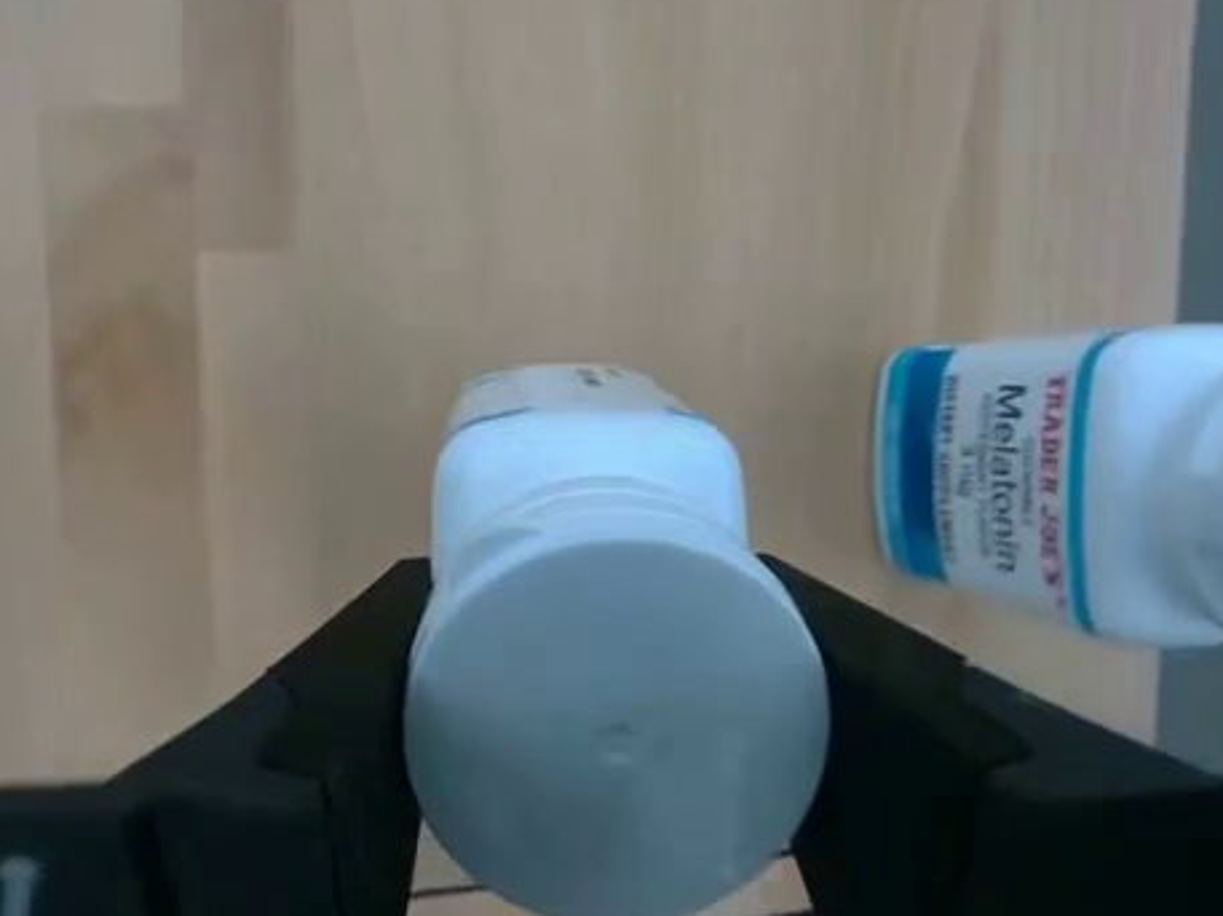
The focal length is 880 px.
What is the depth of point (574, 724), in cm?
7.7
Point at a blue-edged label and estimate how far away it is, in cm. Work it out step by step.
Position in the image: (980, 405)
Edge pixels: (978, 590), (997, 344)
Size in pixels = sqrt((997 - 978)^2 + (590 - 344)^2) = 247 px
Real size: about 4.4 cm
Depth = focal length * real size / size in pixels = 880 * 4.4 / 247 = 15.7 cm
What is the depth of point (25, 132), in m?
0.28
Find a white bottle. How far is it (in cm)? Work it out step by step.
Position in the image: (619, 708)
Edge pixels: (424, 621), (822, 677)
Size in pixels = sqrt((822 - 424)^2 + (677 - 621)^2) = 402 px
Real size: about 3.6 cm
Depth = focal length * real size / size in pixels = 880 * 3.6 / 402 = 7.9 cm
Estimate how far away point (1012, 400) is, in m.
0.15
